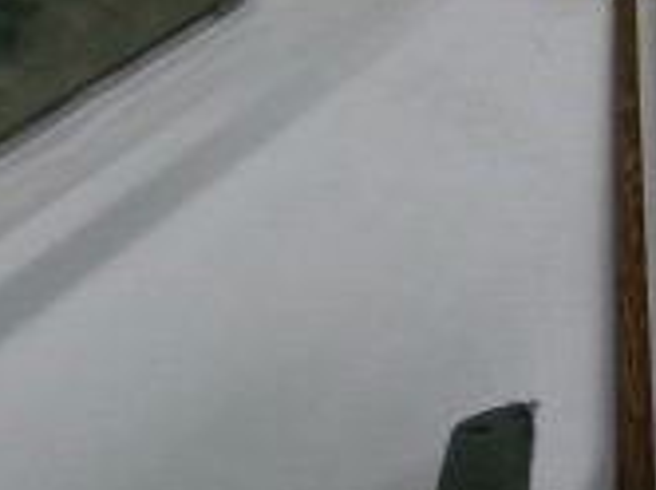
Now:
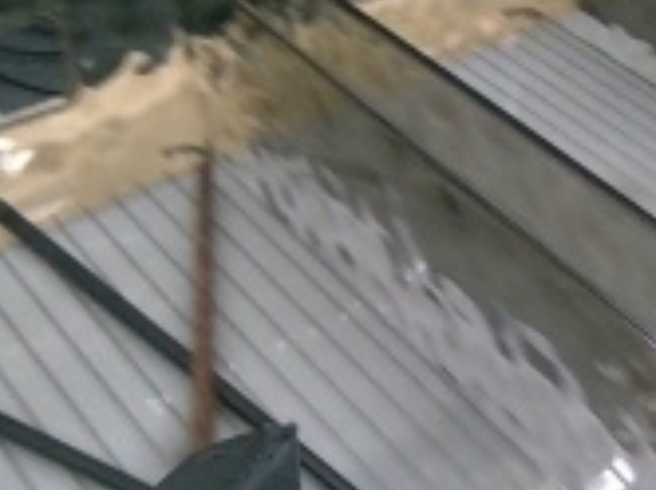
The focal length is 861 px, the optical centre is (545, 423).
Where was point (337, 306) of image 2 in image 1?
out of view
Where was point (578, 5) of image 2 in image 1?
out of view
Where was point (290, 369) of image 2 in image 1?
out of view
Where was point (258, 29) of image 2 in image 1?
out of view
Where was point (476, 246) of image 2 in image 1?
out of view
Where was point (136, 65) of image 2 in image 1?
out of view
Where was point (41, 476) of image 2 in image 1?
out of view
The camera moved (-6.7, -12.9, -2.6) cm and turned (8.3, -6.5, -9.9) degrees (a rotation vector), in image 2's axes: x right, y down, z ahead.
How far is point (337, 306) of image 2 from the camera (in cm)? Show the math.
Same point in image 1: out of view, so can't triangulate
Depth ≈ 27.9 cm
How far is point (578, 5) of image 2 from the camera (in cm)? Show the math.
Same point in image 1: out of view, so can't triangulate
Depth ≈ 40.0 cm
